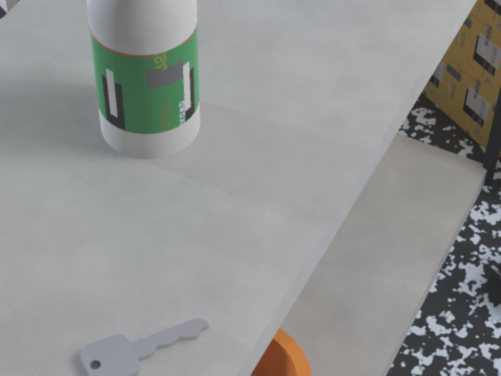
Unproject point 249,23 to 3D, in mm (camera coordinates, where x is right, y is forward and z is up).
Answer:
(-1, 559, 77)

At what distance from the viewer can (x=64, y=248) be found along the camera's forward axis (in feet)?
1.53

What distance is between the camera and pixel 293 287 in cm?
46.0

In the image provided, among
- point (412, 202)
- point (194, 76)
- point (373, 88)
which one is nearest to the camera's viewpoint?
point (194, 76)

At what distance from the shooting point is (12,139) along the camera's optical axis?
0.51 m

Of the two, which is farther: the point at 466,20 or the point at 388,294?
the point at 466,20

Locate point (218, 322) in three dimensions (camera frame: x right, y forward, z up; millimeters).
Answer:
(-12, 444, -50)

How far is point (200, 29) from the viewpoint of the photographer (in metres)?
0.56

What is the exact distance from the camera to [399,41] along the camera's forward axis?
1.810 feet

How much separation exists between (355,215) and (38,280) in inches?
16.23

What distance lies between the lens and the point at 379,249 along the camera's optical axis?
2.681 feet

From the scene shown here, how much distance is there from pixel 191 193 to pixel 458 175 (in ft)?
1.37

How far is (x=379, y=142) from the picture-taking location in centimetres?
50.9

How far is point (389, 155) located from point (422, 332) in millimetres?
148

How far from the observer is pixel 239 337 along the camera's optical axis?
439 mm

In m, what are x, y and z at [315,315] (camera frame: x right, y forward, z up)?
(0.043, 0.779, -0.083)

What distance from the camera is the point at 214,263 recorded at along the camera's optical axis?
18.21 inches

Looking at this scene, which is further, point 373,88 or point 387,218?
point 387,218

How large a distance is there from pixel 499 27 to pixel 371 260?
18.5 centimetres

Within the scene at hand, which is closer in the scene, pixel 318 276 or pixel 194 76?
pixel 194 76

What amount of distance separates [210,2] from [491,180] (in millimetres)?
375

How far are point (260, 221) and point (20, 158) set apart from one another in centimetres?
10.6

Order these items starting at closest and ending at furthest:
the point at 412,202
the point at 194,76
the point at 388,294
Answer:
1. the point at 194,76
2. the point at 388,294
3. the point at 412,202
